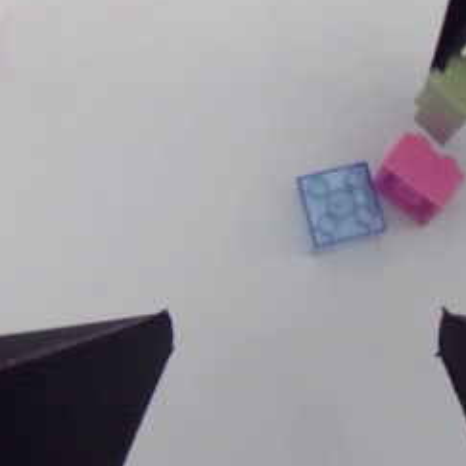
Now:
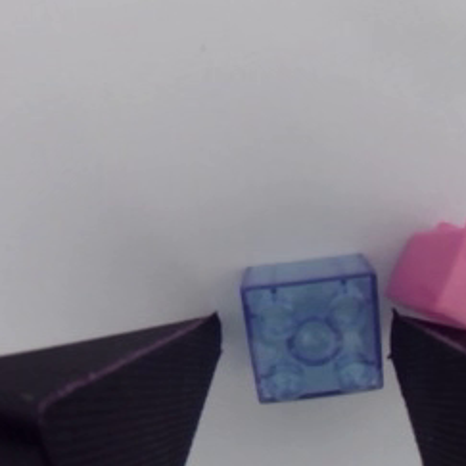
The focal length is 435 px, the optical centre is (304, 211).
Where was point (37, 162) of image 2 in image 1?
[167, 150]
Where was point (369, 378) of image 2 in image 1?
[378, 221]
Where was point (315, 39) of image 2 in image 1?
[317, 76]
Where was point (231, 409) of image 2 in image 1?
[297, 286]
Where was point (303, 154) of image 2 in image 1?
[321, 128]
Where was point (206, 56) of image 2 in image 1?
[263, 89]
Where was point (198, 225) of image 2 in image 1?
[268, 170]
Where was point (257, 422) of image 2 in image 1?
[316, 295]
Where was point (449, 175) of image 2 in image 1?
[400, 129]
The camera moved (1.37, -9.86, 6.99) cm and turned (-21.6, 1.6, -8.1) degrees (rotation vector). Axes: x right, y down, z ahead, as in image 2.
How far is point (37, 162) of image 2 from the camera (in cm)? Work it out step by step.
Match in image 1: (167, 150)
Lens distortion: too large to triangulate
Depth ≈ 10.8 cm
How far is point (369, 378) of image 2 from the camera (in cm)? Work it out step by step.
Match in image 1: (378, 221)
Lens distortion: too large to triangulate
Depth ≈ 9.9 cm
